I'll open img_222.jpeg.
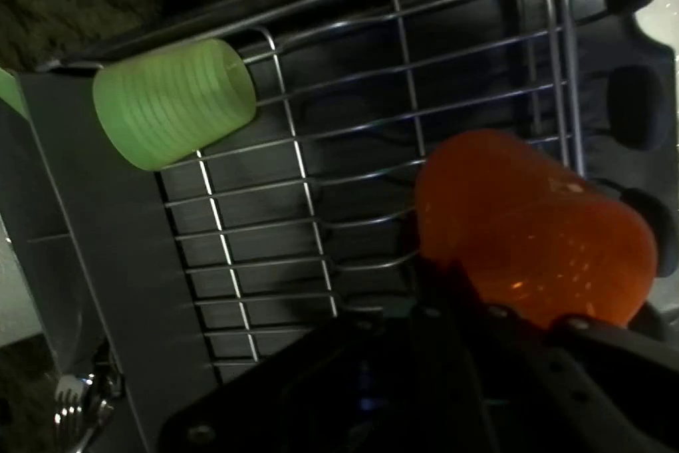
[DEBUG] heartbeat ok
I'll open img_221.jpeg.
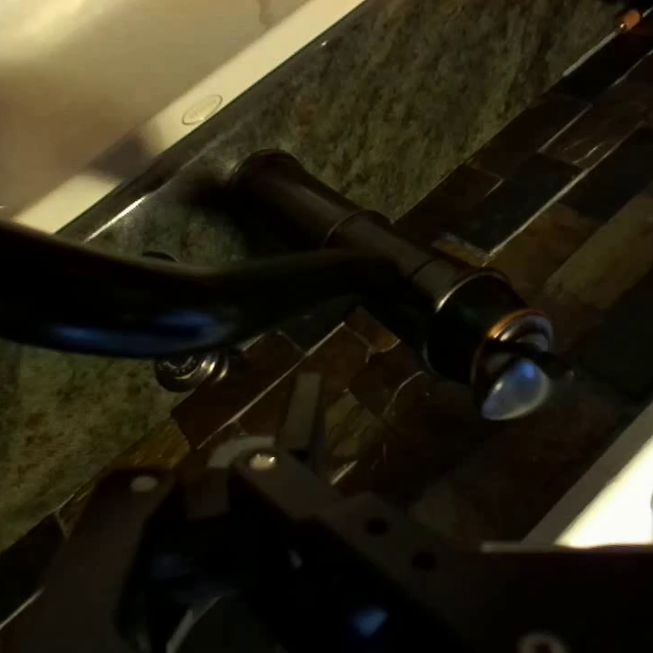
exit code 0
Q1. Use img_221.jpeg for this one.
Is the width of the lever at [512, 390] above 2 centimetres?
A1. Yes

